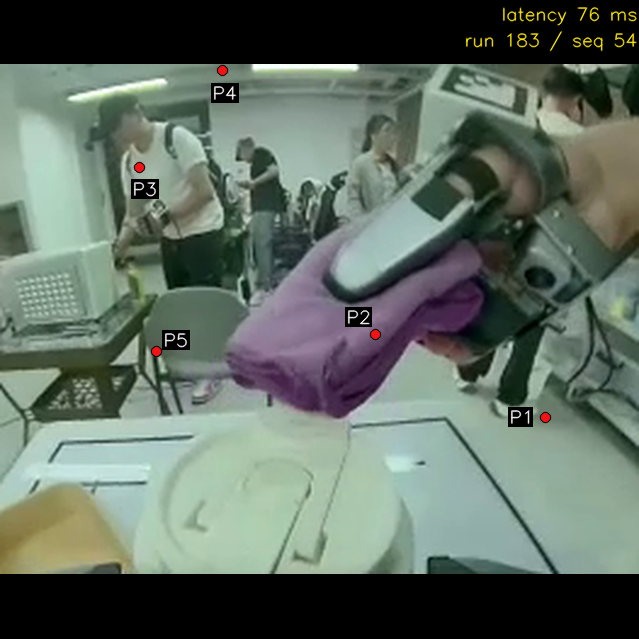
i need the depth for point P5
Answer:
about 1.29 m
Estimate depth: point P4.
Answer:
about 4.58 m
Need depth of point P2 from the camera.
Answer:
about 0.18 m
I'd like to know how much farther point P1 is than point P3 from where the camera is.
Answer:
about 0.25 m
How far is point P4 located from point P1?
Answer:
about 5.38 m
